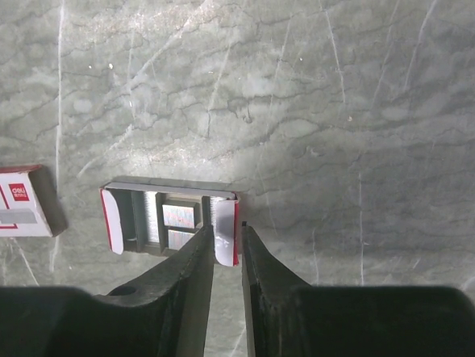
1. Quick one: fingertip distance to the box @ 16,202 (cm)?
around 11.8 cm
